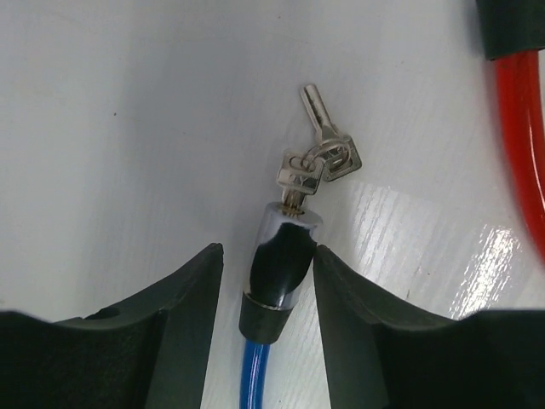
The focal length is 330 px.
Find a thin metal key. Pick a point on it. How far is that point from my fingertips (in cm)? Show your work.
Where the fingertips would meet: pixel (266, 250), depth ≈ 14.9 cm
Thin metal key: pixel (343, 161), depth ≈ 14.0 cm
Ahead = object depth − fingertip depth = 14.0 − 14.9 = -0.9 cm
Right of the fingertips ≈ 3.3 cm
Down from the fingertips ≈ -3.9 cm
Distance = √(ahead² + right² + down²) = √((-0.9)² + 3.3² + (-3.9)²) = 5.2 cm
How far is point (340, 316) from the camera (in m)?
0.091
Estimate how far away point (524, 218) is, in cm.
14.1
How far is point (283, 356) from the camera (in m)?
0.171
